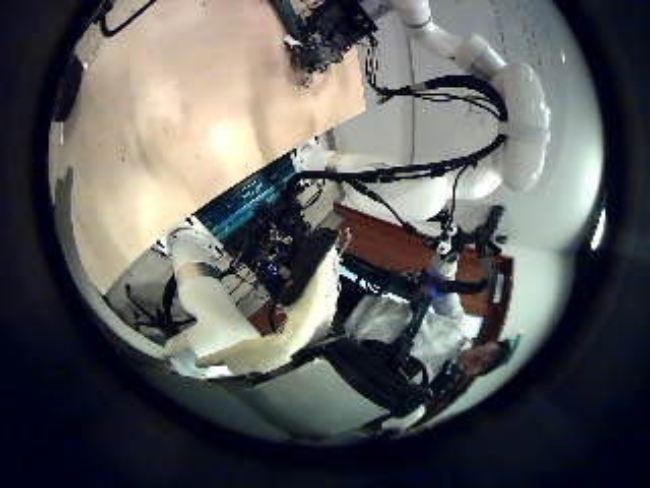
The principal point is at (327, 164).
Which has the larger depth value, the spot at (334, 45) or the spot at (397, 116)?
Looks like the spot at (397, 116).

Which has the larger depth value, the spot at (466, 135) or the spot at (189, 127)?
Looks like the spot at (466, 135).

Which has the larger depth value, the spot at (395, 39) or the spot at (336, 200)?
Looks like the spot at (336, 200).

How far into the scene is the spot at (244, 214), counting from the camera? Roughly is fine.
41 cm from the camera.

